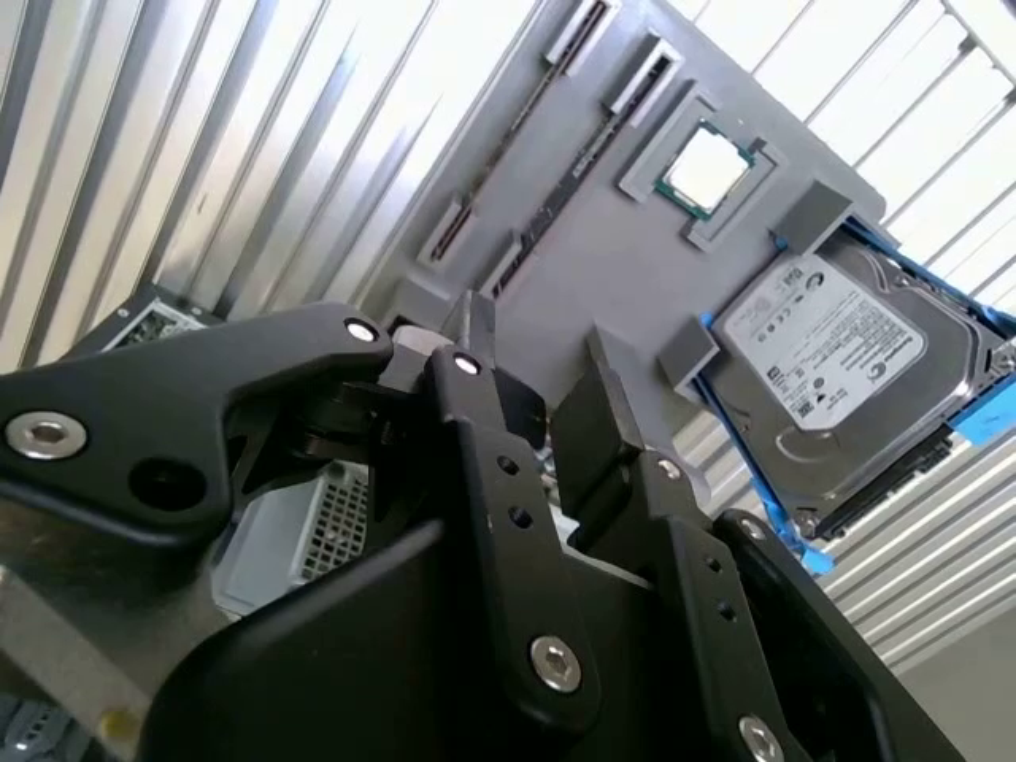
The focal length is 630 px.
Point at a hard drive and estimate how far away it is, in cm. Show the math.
Pixel: (848, 365)
Edge pixels: (745, 453), (943, 289)
Span in pixels = sqrt((943 - 745)**2 + (453 - 289)**2) = 257 px
Real span ~ 10.3 cm
Depth = focal length * real span / span in pixels = 630 * 10.3 / 257 = 25.2 cm
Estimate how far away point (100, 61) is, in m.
0.29
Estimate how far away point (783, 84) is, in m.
0.30
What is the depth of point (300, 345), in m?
0.09
